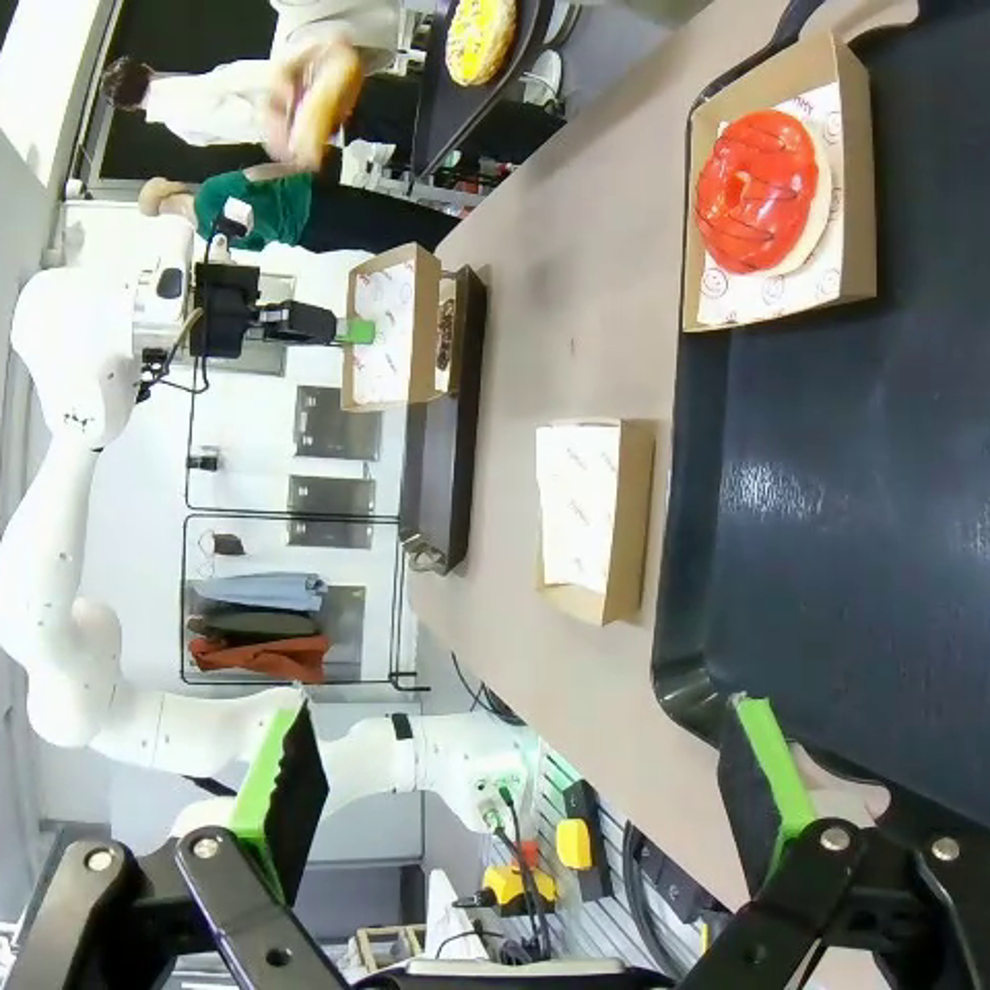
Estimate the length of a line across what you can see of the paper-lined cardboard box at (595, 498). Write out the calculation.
Physical span ≈ 14.9 cm
Edges: (595, 419), (595, 623)
Apparent span = 623 - 419 = 204 px
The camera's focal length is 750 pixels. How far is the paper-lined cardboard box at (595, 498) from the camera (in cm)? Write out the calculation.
Distance = focal length · physical span / apparent span = 750 · 14.9 / 204 = 54.8 cm
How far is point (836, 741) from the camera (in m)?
0.320
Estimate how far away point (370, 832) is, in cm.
431.4
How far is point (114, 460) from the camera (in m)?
3.535
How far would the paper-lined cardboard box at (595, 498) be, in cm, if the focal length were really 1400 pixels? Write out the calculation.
Distance = focal length · physical span / apparent span = 1400 · 14.9 / 204 = 102.3 cm
